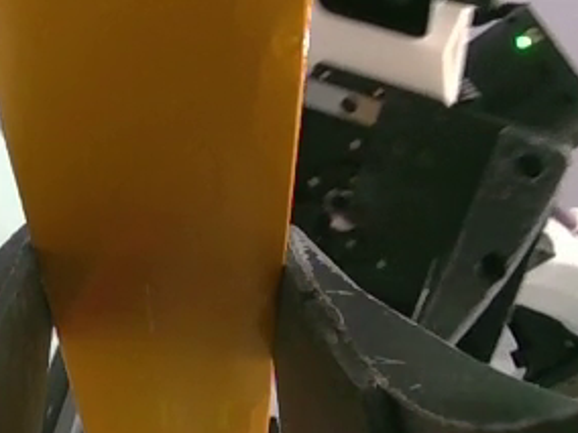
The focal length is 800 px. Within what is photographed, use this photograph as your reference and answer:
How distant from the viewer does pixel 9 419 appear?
3.46 inches

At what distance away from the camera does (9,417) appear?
88 mm

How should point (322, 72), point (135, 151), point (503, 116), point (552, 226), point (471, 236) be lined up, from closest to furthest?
point (135, 151)
point (471, 236)
point (322, 72)
point (503, 116)
point (552, 226)

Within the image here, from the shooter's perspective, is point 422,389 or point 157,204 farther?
point 157,204

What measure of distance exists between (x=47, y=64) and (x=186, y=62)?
17 millimetres

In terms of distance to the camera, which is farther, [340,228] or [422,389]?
[340,228]

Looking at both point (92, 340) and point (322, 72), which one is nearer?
point (92, 340)

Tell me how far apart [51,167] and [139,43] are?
0.025 m

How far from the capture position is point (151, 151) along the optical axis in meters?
0.104

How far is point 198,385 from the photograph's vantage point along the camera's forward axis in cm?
14.6

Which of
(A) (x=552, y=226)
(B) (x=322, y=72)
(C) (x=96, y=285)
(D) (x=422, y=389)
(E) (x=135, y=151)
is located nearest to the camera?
(D) (x=422, y=389)

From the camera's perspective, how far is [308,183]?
0.281 metres

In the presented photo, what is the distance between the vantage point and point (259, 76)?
0.314 feet

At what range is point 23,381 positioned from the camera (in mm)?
95

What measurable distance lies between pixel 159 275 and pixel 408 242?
0.150m

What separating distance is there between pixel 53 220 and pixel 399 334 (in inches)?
2.01

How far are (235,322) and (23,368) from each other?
4.4 centimetres

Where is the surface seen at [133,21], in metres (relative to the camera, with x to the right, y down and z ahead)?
(-0.018, -0.022, 0.088)

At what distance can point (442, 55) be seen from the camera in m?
0.271

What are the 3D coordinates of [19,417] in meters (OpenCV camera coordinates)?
(-0.032, 0.024, 0.093)

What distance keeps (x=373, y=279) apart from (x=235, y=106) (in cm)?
17.1

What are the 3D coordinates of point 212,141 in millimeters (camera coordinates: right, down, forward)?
(-10, -10, 103)

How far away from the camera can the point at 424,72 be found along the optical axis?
10.83 inches
